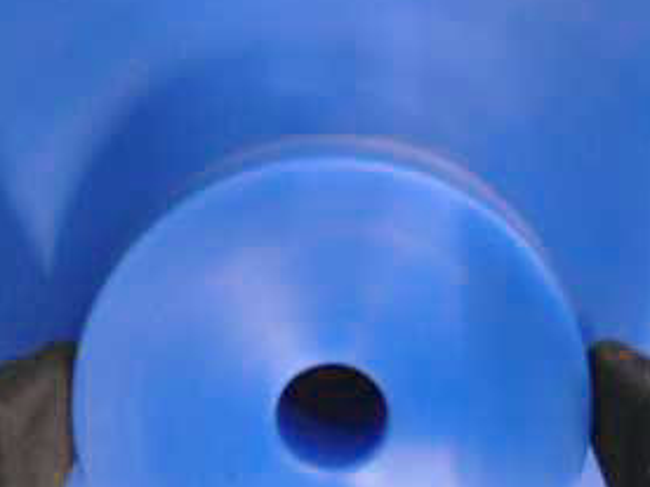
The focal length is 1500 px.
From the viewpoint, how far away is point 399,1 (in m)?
0.159

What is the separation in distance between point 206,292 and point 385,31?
3.4 centimetres

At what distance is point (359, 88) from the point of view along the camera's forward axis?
16.0 cm

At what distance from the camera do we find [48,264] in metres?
0.164

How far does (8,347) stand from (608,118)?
0.231 ft

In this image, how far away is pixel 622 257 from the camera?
165 millimetres

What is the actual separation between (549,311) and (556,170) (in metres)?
0.019

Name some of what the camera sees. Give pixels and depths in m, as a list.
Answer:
- small blue plastic toothed gear (335, 229): 0.150 m

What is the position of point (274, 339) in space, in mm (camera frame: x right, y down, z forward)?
(-5, 10, 153)

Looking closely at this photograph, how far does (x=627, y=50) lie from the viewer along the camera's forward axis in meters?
0.161

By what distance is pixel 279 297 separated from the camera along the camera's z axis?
0.498ft

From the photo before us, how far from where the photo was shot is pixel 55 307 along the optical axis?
16.5 cm

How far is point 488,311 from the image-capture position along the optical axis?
0.498 feet

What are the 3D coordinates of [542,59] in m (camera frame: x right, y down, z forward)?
(0.023, -0.020, 0.161)
